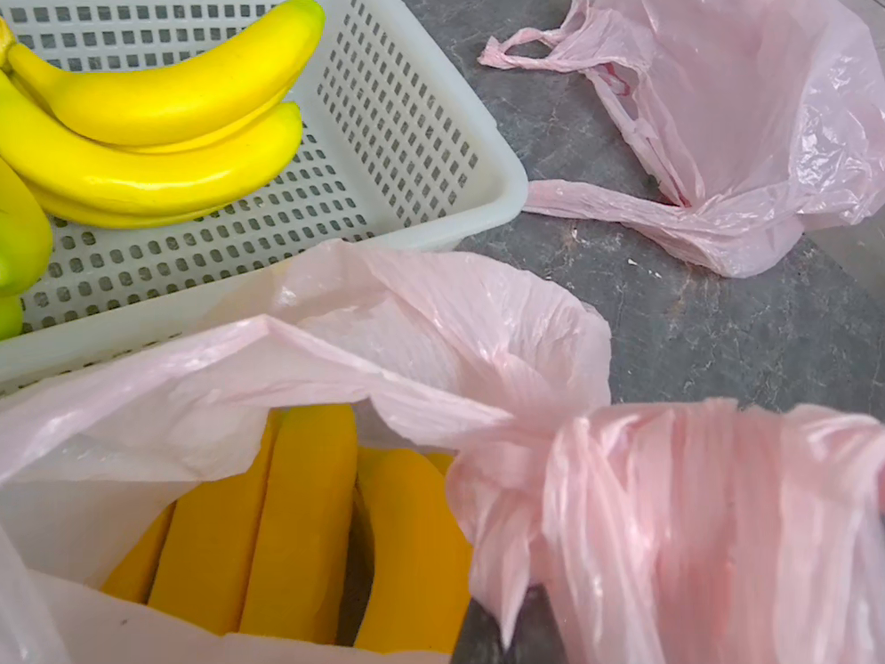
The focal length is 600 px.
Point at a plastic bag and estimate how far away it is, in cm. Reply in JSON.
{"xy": [720, 52], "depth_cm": 55.0}
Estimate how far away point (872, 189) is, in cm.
49.0
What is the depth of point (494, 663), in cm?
7.2
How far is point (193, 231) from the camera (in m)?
0.36
